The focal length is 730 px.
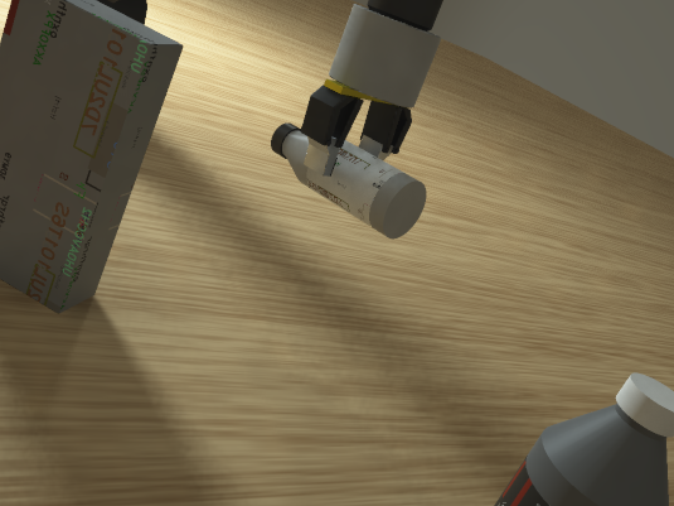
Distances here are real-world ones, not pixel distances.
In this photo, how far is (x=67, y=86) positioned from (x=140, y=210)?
24.9cm

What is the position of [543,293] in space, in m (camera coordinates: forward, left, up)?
(0.987, -0.276, -0.054)

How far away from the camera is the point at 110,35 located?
0.422m

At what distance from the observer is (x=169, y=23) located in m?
1.568

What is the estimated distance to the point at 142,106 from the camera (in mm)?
446

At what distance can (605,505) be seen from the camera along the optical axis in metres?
0.335

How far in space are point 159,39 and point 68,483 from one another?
0.835 feet

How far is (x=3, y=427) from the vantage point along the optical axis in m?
0.379

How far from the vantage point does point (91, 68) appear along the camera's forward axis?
43.1 centimetres

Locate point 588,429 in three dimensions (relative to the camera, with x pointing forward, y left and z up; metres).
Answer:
(0.354, -0.120, -0.084)

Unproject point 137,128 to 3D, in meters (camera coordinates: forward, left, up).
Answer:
(0.454, 0.124, 0.078)

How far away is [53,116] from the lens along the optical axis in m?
0.446

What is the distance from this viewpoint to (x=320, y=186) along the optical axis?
607 millimetres

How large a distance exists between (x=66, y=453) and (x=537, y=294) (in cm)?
71.5

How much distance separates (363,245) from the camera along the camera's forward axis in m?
0.853

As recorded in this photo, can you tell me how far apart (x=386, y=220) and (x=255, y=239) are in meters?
0.204
